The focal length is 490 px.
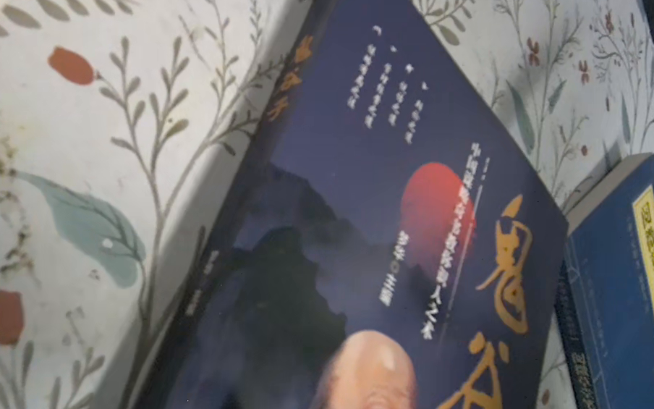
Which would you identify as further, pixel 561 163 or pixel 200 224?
pixel 561 163

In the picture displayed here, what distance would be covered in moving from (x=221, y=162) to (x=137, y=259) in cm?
3.3

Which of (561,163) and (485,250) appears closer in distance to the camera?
(485,250)

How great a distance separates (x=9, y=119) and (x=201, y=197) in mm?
47

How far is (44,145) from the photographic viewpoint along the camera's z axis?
0.296ft

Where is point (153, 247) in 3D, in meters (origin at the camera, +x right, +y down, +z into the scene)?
(-0.040, 0.009, 0.107)

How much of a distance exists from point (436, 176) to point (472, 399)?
6.6cm

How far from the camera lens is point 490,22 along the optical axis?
0.234 metres

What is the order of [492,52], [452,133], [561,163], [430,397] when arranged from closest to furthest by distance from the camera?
[430,397]
[452,133]
[492,52]
[561,163]

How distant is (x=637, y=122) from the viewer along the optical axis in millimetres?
374

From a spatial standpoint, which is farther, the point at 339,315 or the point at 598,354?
the point at 598,354

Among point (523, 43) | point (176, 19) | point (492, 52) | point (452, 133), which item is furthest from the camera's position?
point (523, 43)

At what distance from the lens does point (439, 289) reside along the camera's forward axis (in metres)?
0.158

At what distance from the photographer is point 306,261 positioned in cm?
12.1

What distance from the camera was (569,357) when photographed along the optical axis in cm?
26.3

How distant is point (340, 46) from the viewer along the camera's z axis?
0.139 m

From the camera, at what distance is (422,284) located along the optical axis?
15.3 cm

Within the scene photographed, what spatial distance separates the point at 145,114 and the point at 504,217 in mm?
134

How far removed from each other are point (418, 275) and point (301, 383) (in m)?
0.052

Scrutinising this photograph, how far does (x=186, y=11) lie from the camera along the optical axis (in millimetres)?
119

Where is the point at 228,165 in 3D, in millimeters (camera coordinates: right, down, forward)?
(-26, -9, 125)

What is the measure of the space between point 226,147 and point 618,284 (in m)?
0.246

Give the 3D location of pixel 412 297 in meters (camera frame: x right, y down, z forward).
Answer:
(0.023, 0.025, 0.148)
